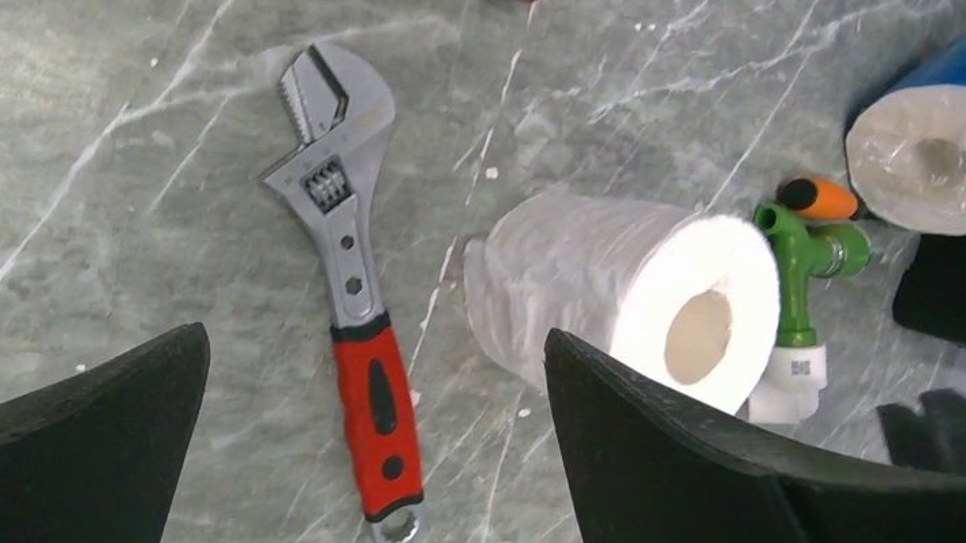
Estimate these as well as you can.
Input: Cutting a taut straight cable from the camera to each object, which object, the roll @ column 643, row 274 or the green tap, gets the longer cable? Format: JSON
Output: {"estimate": "the green tap"}
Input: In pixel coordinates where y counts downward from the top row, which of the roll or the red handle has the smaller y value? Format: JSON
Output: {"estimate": "the roll"}
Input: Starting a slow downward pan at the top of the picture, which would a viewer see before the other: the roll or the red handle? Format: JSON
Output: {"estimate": "the roll"}
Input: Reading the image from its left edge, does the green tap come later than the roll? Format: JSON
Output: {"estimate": "yes"}
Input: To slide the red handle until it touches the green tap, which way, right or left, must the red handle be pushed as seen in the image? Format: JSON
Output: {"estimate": "right"}
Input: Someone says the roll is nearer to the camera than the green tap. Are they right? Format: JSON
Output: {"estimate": "yes"}
